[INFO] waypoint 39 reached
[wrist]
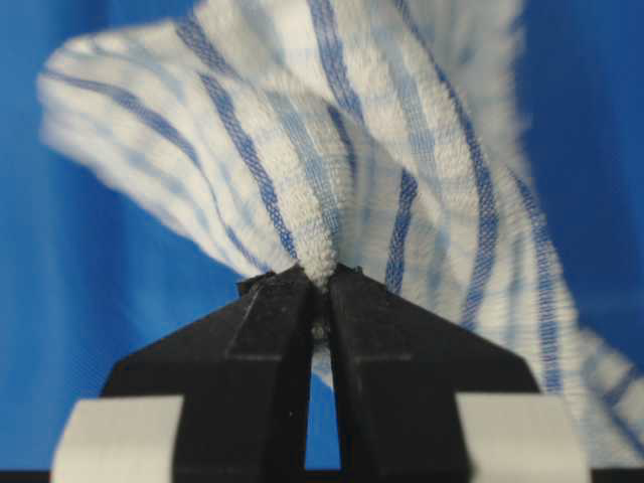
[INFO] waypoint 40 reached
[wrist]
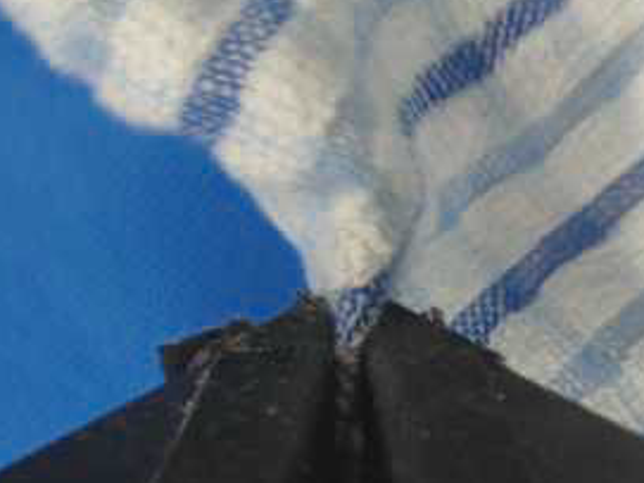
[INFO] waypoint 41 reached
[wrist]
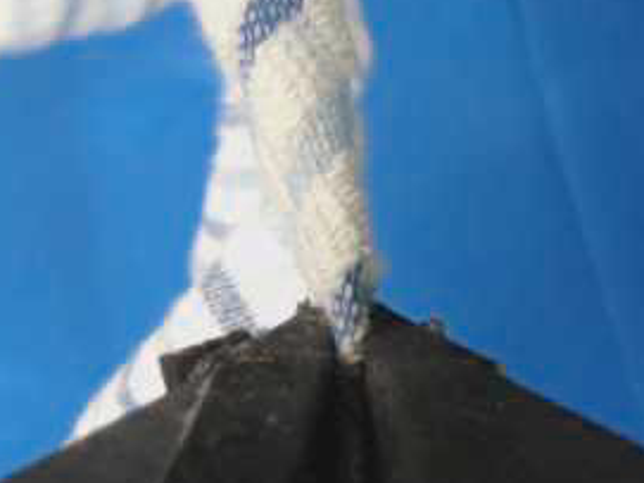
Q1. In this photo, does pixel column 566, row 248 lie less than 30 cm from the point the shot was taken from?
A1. No.

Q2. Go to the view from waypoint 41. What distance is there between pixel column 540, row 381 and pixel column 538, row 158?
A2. Straight line: 9.3 cm.

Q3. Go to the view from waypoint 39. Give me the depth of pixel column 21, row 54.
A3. The depth is 26.4 cm.

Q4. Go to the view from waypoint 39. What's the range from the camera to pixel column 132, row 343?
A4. I'd estimate 25.5 cm.

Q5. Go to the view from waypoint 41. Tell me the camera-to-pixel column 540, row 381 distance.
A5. Estimated at 58.4 cm.

